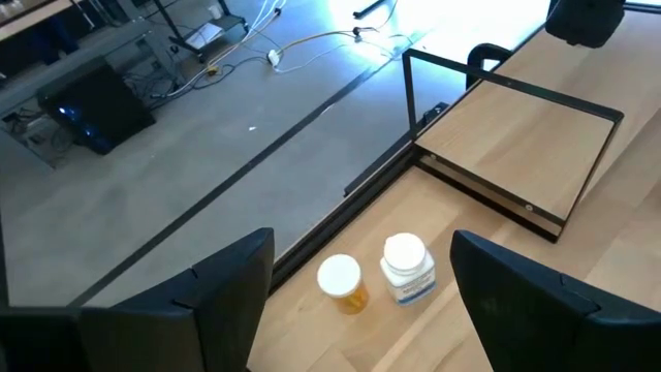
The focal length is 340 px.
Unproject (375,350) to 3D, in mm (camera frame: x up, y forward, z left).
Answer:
(-168, 347, -44)

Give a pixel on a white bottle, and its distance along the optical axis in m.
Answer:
(405, 268), 0.307 m

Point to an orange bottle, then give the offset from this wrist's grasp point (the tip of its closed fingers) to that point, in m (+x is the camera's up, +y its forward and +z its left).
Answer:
(343, 281), offset (-0.073, 0.223, 0.000)

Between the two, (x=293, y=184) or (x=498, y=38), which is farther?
(x=498, y=38)

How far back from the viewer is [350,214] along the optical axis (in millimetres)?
452

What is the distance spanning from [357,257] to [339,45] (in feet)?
7.685

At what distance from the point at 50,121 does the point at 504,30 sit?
3.182 metres

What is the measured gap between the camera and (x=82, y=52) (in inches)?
82.28

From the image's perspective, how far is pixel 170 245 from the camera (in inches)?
65.72

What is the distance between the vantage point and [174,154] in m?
2.144

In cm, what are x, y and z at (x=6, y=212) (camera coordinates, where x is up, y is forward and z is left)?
(-15.4, 221.7, 218.9)

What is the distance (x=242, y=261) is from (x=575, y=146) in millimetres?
436

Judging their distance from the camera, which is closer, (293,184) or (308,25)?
(293,184)

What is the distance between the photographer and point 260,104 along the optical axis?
224.3 centimetres

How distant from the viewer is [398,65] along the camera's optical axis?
2.138m

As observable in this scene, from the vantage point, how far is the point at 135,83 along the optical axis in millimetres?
2491

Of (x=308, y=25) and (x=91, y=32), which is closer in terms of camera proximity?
(x=91, y=32)

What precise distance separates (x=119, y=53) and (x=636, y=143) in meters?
2.939

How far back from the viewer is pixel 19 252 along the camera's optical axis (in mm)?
1930
